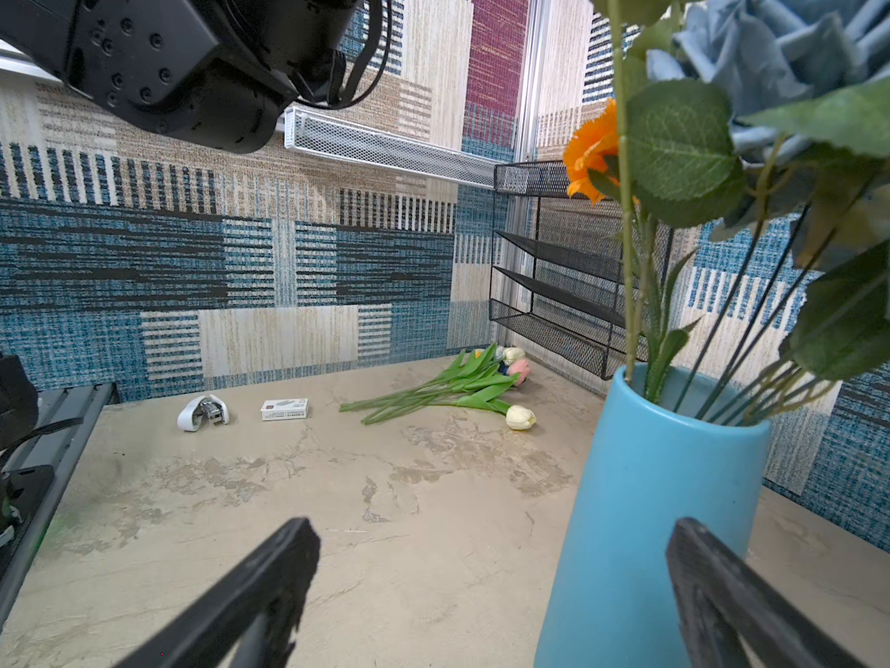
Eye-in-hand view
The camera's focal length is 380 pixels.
Looking at this photo, which direction (right or left) should the gripper shift to line up with the blue vase?
[A] right
[B] left
[A] right
From what you can see on screen, is the blue vase up or down from the orange marigold?
[A] up
[B] down
[B] down
In the image, does the gripper appear to the left of the orange marigold?
[A] No
[B] Yes
[B] Yes
